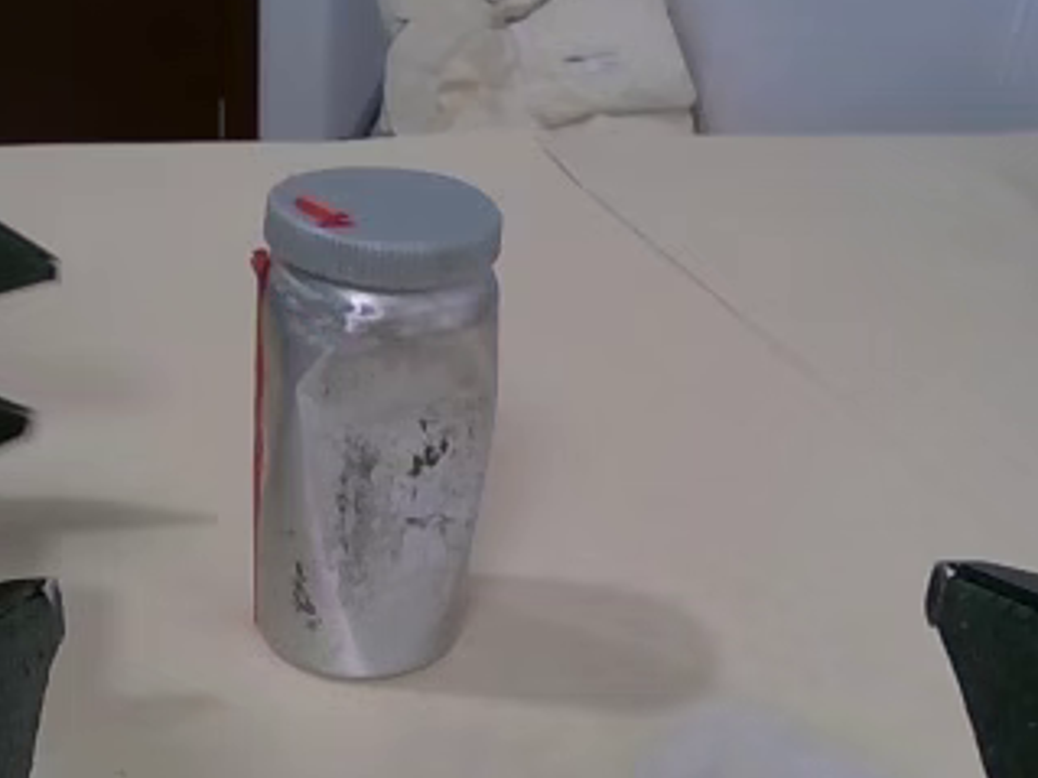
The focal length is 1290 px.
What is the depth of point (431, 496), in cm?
28.4
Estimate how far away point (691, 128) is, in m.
1.222
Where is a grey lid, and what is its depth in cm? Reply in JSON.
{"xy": [366, 226], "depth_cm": 25.7}
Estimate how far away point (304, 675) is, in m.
0.306
